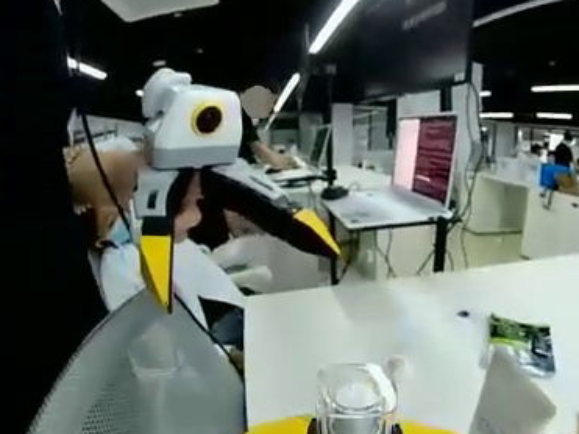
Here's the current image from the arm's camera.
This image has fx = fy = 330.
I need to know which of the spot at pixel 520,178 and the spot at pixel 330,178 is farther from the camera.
spot at pixel 520,178
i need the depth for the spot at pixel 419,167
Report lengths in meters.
0.8
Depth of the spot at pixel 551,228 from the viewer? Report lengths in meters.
2.2
